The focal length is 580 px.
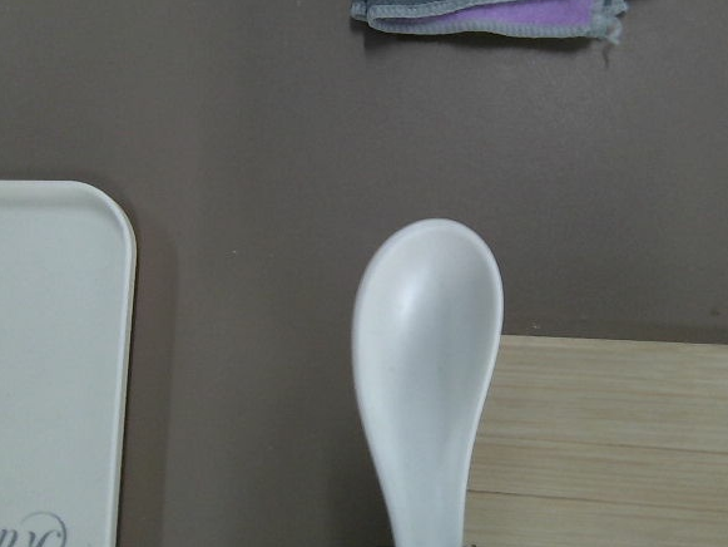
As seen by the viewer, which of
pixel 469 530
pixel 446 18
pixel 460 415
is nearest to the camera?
pixel 460 415

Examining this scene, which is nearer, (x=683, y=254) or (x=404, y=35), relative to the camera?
(x=683, y=254)

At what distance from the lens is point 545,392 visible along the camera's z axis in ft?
0.777

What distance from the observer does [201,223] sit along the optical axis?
0.280 m

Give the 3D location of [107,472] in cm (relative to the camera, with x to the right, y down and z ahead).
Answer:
(-12.1, 9.4, 27.8)

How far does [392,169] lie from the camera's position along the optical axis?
26.9 centimetres

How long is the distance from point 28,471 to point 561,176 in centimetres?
28.8

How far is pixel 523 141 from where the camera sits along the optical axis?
0.858 ft

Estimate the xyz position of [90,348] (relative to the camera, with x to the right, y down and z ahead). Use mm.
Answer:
(-132, 36, 283)

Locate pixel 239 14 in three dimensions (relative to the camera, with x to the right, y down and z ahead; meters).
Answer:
(-0.061, -0.127, 0.285)

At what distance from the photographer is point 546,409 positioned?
0.775ft

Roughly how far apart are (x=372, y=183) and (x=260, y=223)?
0.186ft

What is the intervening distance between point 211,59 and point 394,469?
0.731ft

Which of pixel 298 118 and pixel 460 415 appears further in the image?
pixel 298 118

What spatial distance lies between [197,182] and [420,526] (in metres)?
0.198

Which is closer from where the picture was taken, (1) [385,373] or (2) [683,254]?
(1) [385,373]

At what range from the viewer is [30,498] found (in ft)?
0.926

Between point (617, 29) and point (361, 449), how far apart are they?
0.722 feet

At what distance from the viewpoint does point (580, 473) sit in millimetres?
232

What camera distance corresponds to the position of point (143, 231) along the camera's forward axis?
285 mm

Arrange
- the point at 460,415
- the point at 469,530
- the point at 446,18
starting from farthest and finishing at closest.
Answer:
the point at 446,18 → the point at 469,530 → the point at 460,415

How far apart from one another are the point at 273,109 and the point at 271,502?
0.184 m

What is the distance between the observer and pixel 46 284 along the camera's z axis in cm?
28.8
